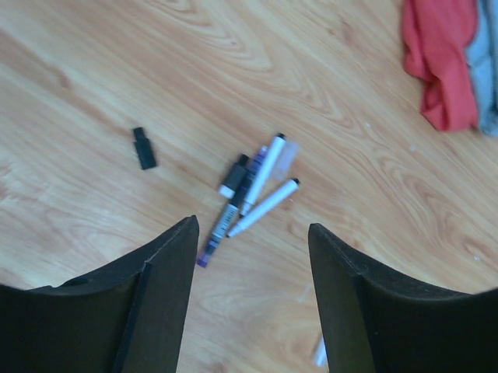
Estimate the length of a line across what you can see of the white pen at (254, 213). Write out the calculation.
Physical span ≈ 8.3 cm
Edge pixels: (227, 235), (298, 180)
Span in pixels = √((298 − 227)² + (235 − 180)²) = 90 px
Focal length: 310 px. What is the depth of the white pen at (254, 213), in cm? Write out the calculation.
Depth = focal length × physical span / span in pixels = 310 × 8.3 / 90 = 28.6 cm
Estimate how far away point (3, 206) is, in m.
0.219
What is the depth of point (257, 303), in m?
0.279
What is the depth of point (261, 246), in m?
0.281
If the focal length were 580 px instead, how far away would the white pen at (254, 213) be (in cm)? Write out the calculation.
Depth = focal length × physical span / span in pixels = 580 × 8.3 / 90 = 53.5 cm
